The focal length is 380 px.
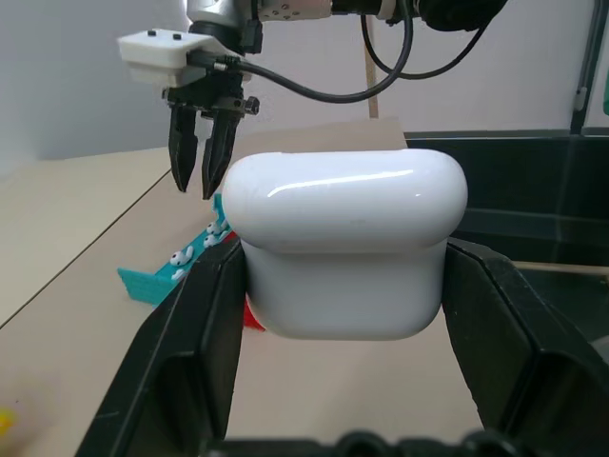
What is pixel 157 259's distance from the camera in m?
0.366

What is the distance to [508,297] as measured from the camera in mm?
66

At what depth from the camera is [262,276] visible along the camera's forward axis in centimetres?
9.1

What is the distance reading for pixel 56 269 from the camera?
1.262 ft

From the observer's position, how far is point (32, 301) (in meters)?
0.341

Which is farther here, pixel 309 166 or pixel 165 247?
pixel 165 247

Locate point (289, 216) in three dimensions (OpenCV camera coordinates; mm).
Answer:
(-3, -3, 76)

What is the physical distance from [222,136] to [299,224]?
25.8 centimetres

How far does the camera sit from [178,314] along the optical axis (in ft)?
0.218

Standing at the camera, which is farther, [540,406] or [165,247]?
[165,247]

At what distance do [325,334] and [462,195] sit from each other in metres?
0.046

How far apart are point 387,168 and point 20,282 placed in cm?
43.6

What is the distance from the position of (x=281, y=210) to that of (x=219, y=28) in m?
0.273

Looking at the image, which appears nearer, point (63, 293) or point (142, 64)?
point (142, 64)

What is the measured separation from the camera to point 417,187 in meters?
0.073

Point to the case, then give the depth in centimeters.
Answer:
[348,238], 7.7 centimeters

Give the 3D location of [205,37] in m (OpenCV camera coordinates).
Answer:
(-0.067, -0.129, 0.248)

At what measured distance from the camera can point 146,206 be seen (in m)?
0.492
